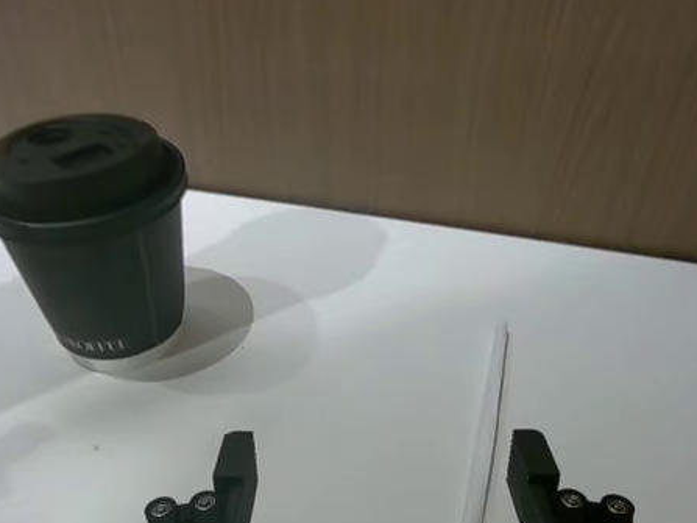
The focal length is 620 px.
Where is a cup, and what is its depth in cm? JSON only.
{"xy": [80, 192], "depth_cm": 24.5}
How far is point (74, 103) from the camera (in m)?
0.43
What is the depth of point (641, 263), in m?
0.41
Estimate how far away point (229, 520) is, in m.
0.15
